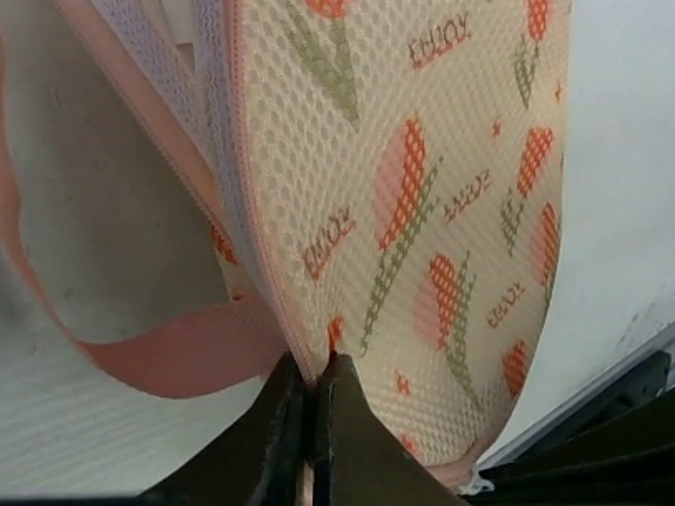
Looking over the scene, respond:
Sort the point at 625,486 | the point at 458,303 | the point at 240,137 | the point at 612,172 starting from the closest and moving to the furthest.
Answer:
the point at 240,137 < the point at 625,486 < the point at 458,303 < the point at 612,172

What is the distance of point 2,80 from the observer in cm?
15.0

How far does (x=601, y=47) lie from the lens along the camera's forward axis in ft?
1.08

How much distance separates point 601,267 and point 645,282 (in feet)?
0.28

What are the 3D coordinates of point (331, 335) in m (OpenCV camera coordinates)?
(-0.002, 0.019, 0.149)

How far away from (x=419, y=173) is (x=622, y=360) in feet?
1.20

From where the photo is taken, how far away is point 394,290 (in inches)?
6.72

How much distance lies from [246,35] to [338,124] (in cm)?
2.9

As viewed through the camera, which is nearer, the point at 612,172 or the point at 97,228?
the point at 97,228

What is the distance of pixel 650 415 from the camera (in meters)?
0.17

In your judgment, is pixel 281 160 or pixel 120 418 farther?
pixel 120 418

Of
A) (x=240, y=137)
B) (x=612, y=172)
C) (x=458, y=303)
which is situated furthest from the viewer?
(x=612, y=172)

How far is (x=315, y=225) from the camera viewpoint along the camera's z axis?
0.14 m

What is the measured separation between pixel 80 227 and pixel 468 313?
10.9 cm

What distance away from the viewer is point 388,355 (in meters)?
0.17

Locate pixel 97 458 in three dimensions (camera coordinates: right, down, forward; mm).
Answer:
(-71, 60, 193)

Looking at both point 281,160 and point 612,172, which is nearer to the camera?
point 281,160

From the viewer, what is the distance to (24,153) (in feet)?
0.52

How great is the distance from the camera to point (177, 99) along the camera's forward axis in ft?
0.45

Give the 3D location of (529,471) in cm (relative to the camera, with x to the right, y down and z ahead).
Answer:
(5.5, 6.3, 18.8)

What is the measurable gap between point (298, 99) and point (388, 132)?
0.03 meters

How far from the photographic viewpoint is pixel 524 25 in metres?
0.19

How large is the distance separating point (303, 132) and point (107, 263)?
2.89 inches
